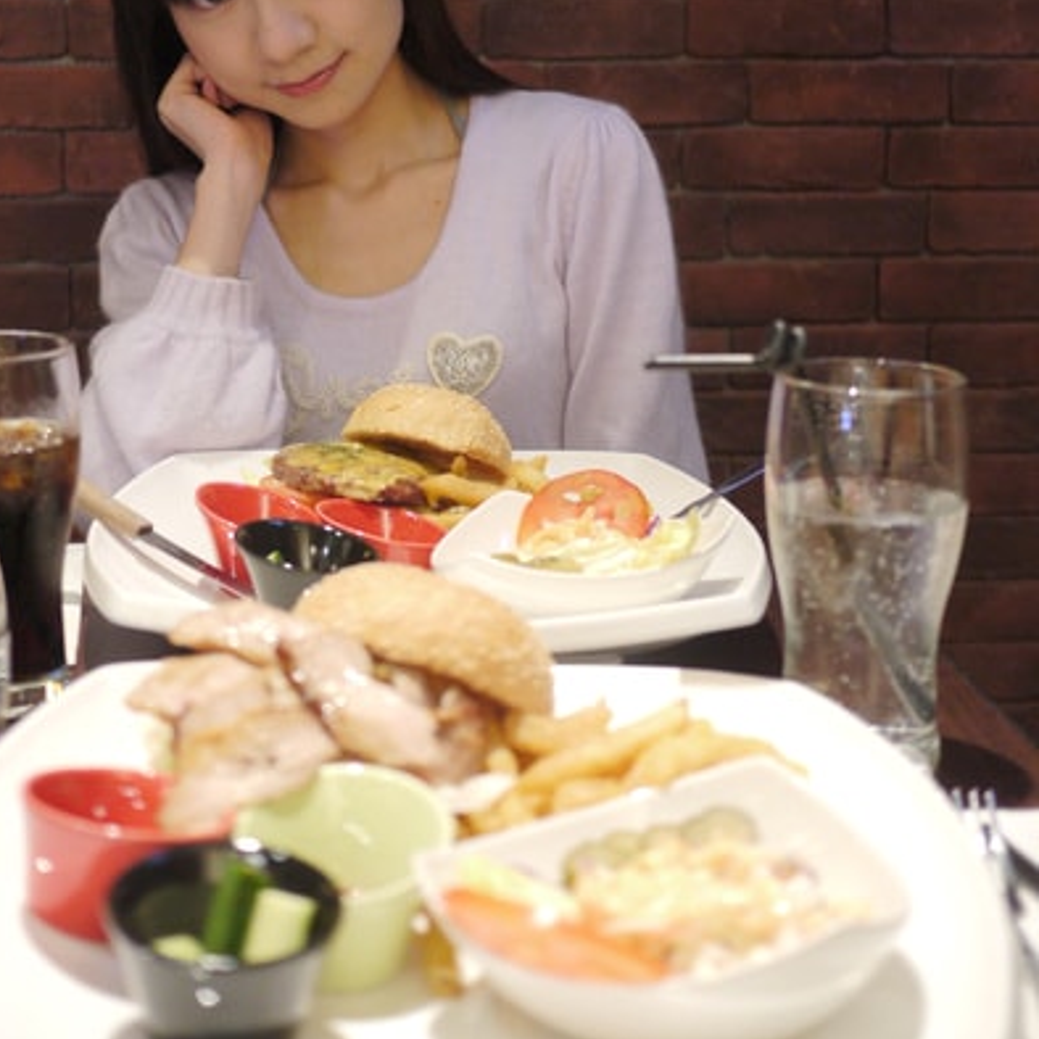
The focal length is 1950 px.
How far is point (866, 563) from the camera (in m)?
0.739
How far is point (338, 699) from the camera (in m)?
0.649
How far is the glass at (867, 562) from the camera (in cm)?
78.0
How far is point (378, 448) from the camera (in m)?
1.022
